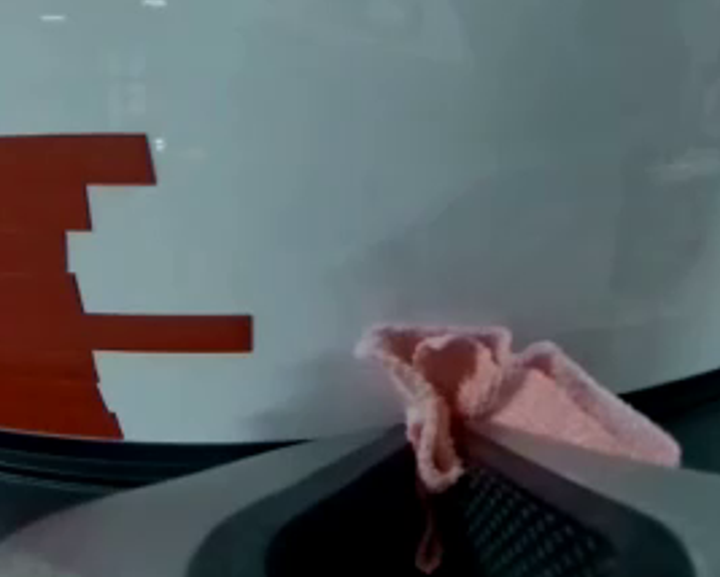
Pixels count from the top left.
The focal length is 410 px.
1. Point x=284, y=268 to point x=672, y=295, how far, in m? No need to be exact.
They're about 0.12 m apart.
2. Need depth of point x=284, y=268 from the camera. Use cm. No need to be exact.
The camera is 9 cm from point x=284, y=268.
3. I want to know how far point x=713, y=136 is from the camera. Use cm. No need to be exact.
Point x=713, y=136 sits about 9 cm away.
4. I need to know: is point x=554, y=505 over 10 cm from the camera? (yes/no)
no
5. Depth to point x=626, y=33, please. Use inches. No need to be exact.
Maybe 3 in.
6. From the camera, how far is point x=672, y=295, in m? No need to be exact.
Looks like 0.11 m.
